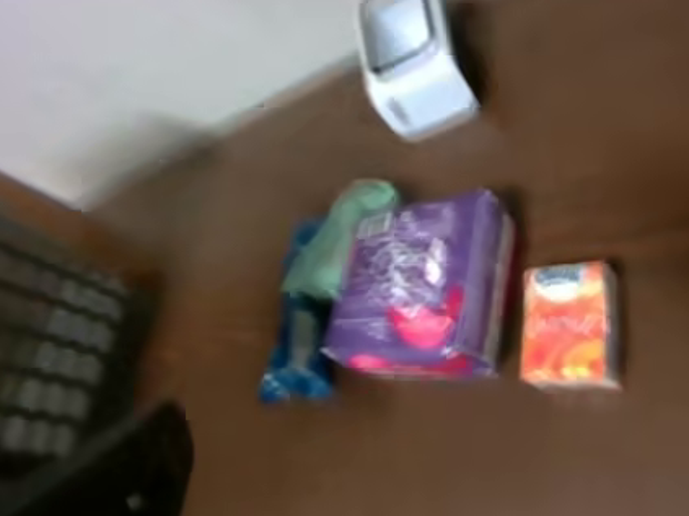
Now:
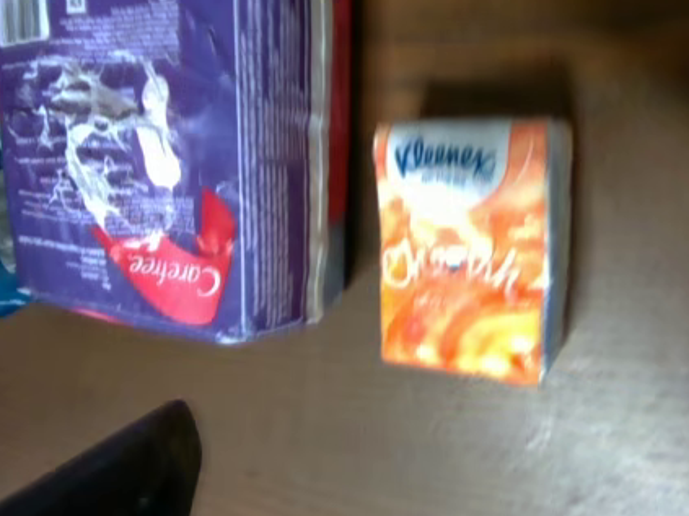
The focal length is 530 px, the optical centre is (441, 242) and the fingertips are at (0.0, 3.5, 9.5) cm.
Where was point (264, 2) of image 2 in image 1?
[488, 216]
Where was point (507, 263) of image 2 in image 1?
[586, 320]
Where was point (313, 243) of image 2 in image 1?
[492, 322]
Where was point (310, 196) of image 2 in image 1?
[493, 299]
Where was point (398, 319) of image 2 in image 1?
[531, 353]
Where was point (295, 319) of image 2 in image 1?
[479, 352]
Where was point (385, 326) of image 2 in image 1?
[524, 358]
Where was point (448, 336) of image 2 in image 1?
[557, 358]
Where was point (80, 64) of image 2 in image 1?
[399, 239]
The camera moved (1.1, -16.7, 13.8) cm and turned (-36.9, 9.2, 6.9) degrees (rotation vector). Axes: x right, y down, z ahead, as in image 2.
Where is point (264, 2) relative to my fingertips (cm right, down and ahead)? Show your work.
In image 1: (488, 216)
Lens distortion: small
With the camera's turn undone = (488, 216) rotated by (36.9, -9.2, -6.9) degrees = (371, -200)
Parallax in y = -200 - 2 = -202 px
Pixels from centre = -200 - 242 = -442 px
Depth = (focal length * move down - pixels from centre * move ahead) / parallax = (530 * (-16.7) - (-442) * 13.8) / (-202) = (-8851 - (-6099.6)) / (-202) = -2751.4 / (-202) = 13.6 cm
Right of the camera = (x - centre x) * depth / focal length = (264 - 441) * 13.6 / 530 = -4.5 cm
Down from the camera = (y - centre y) * depth / focal length = (2 - 242) * 13.6 / 530 = -6.2 cm
Offset = (right, down, depth) - fingertips = (-4.5, -6.2, 13.6) - (0.0, 3.5, 9.5) = (-4.5, -9.7, 4.1) cm
If I closed now, would that point be between the fingertips? no
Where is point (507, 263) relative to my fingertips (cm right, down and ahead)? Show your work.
In image 1: (586, 320)
Lens distortion: small
With the camera's turn undone = (586, 320) rotated by (36.9, -9.2, -6.9) degrees = (494, -58)
Parallax in y = -58 - 263 = -321 px
Pixels from centre = -58 - 242 = -300 px
Depth = (focal length * move down - pixels from centre * move ahead) / parallax = (530 * (-16.7) - (-300) * 13.8) / (-321) = (-8851 - (-4140)) / (-321) = -4711 / (-321) = 14.7 cm
Right of the camera = (x - centre x) * depth / focal length = (507 - 441) * 14.7 / 530 = 1.8 cm
Down from the camera = (y - centre y) * depth / focal length = (263 - 242) * 14.7 / 530 = 0.6 cm
Offset = (right, down, depth) - fingertips = (1.8, 0.6, 14.7) - (0.0, 3.5, 9.5) = (1.8, -2.9, 5.2) cm
If I closed now, would that point be between the fingertips? no
